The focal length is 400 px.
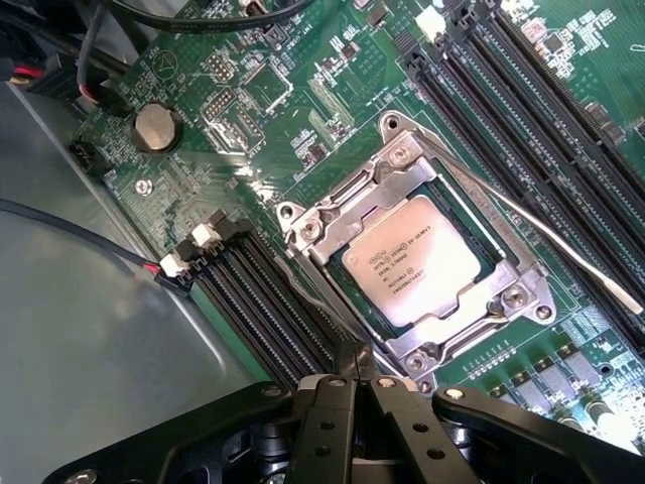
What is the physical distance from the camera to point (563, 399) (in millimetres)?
155

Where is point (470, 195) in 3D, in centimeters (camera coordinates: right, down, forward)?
(5.6, -2.0, 15.0)

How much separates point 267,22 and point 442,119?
0.243 ft

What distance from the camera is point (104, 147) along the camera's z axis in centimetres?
18.6

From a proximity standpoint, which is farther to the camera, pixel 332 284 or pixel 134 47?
pixel 134 47

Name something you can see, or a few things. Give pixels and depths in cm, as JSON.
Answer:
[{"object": "motherboard", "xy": [262, 90], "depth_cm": 16.6}]

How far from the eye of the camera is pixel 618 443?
154 mm

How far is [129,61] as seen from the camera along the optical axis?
19.4 cm

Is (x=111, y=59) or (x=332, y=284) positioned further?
(x=111, y=59)

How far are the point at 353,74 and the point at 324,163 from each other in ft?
0.121

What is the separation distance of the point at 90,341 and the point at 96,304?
16 millimetres

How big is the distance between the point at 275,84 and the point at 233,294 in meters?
0.092

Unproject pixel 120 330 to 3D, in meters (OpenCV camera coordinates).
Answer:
(-0.075, 0.031, 0.146)

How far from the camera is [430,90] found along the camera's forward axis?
0.148 meters

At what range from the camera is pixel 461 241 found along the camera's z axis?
0.149 meters

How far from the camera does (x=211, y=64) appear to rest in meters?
0.169

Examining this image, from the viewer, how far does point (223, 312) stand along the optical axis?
18.0 centimetres

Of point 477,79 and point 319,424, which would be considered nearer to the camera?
point 319,424
